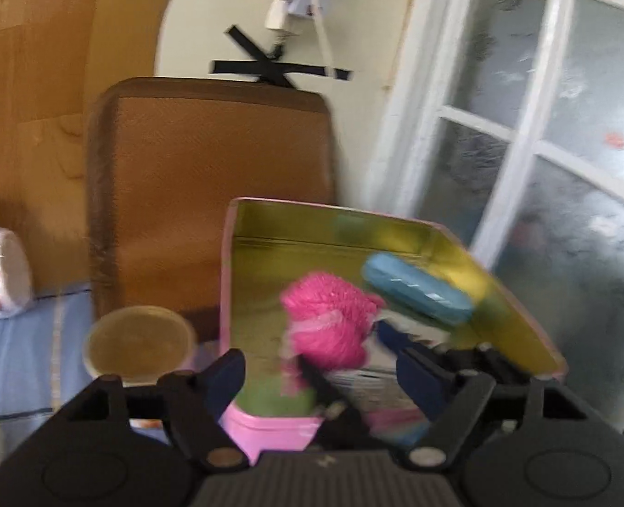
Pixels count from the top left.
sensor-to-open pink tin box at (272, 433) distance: 17.0cm
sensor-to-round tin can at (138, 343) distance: 21.4cm
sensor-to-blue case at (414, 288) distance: 38.0cm
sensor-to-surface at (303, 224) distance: 43.7cm
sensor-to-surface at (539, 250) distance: 41.2cm
